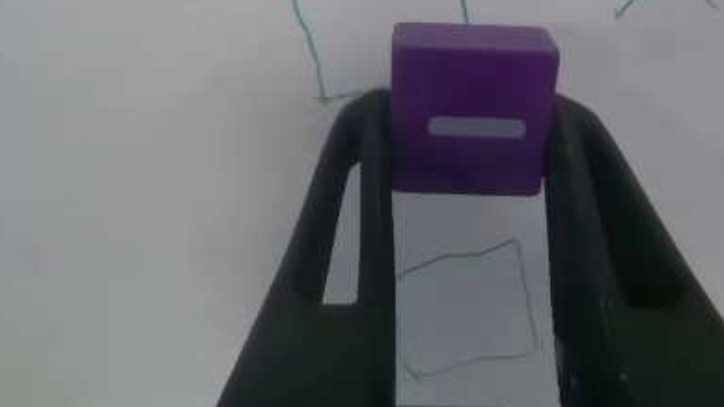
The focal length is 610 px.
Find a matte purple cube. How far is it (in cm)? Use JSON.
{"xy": [473, 70], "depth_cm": 10.6}
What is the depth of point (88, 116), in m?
0.173
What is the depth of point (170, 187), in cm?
18.3
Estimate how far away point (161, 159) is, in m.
0.179
